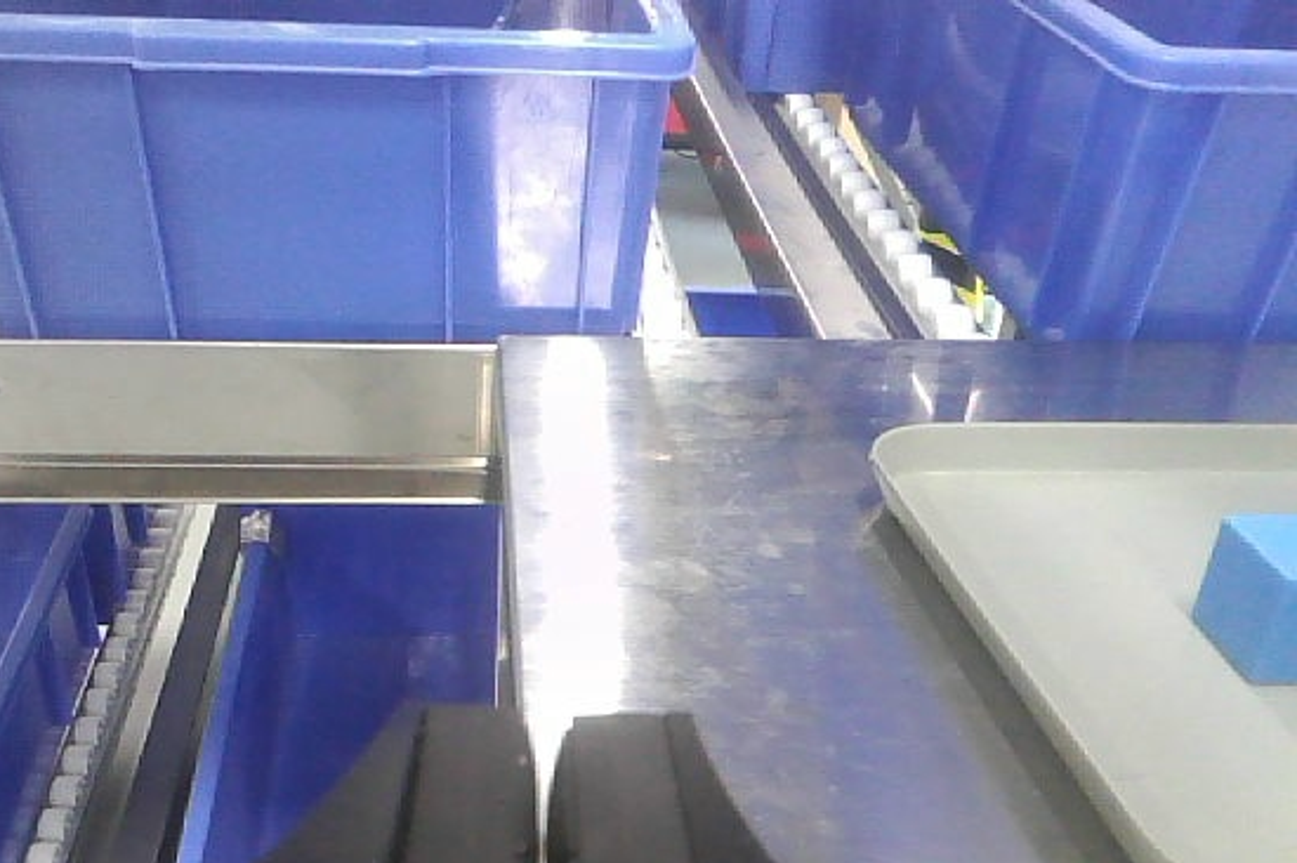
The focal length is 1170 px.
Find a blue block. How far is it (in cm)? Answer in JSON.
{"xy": [1246, 600], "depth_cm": 32.8}
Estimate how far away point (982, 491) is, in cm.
42.7
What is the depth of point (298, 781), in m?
1.006
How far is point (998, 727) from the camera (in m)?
0.318
